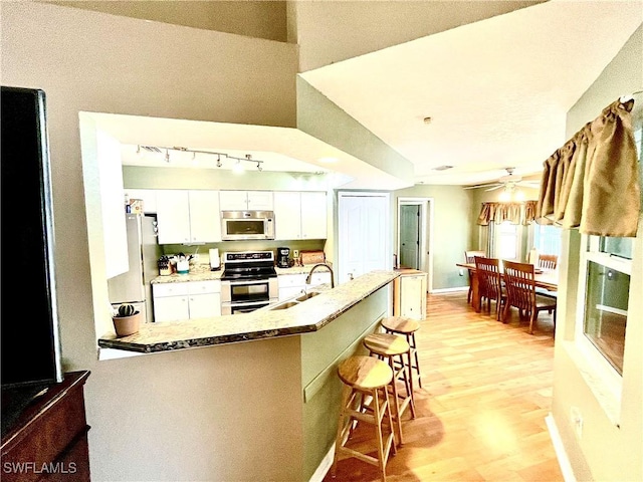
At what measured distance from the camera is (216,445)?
147 cm

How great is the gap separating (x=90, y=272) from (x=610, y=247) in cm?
255

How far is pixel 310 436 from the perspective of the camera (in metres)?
1.69

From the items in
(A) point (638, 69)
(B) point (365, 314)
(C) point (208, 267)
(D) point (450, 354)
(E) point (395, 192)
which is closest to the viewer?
(A) point (638, 69)

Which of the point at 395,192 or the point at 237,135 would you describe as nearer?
the point at 237,135

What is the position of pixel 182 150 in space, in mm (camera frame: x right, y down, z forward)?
(-1375, -899, 2848)

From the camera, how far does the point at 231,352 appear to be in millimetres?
1451

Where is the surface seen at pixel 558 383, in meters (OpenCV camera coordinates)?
(1.69, 1.01, 2.06)

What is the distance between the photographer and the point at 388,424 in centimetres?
228

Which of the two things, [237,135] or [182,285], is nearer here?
[237,135]

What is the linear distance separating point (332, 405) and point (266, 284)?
2.24 meters

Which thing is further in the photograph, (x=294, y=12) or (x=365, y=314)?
(x=365, y=314)

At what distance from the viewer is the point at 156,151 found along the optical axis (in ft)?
9.69

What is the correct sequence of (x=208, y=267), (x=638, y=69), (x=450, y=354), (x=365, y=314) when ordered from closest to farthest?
(x=638, y=69)
(x=365, y=314)
(x=450, y=354)
(x=208, y=267)

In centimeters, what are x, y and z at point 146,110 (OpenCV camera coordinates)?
(-73, -54, 120)

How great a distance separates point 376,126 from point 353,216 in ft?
8.33

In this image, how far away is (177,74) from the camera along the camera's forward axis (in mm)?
1215

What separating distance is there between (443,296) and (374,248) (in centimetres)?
239

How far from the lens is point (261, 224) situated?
13.9 feet

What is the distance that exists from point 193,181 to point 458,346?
164 inches

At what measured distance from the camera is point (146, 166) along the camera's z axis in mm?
3855

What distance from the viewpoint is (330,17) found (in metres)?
1.24

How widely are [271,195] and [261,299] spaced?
1.52 m
